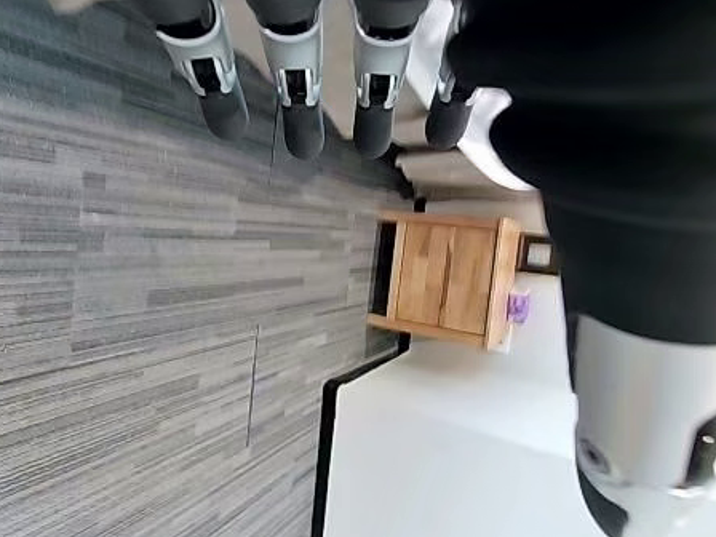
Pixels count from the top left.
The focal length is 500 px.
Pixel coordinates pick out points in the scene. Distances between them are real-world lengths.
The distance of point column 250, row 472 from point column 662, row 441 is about 49.1 inches.
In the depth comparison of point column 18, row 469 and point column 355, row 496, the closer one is point column 18, row 469.
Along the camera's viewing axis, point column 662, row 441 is 3.2 inches out.
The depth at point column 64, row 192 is 28.6 inches.
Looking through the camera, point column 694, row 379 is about 2.9 inches away.
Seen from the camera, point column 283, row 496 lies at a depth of 52.7 inches.
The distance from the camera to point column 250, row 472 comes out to 47.3 inches.
